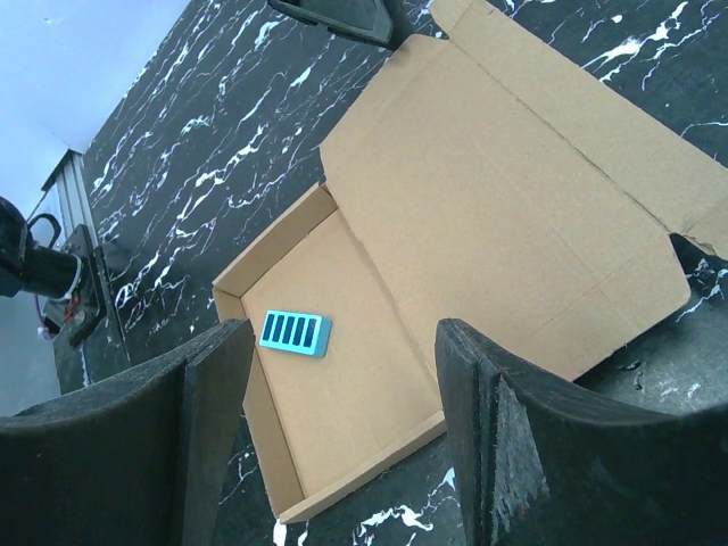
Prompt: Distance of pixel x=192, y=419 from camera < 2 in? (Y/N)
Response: N

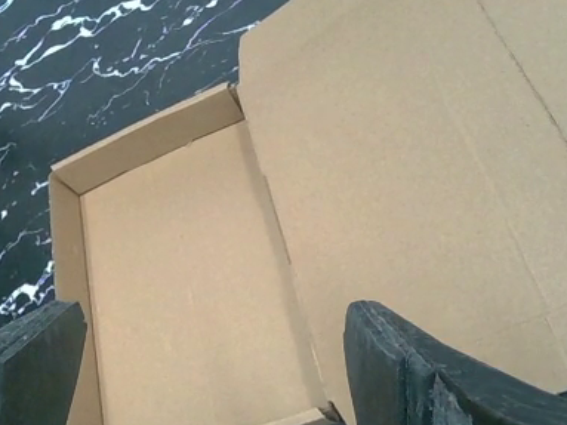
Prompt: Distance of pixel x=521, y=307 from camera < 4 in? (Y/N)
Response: N

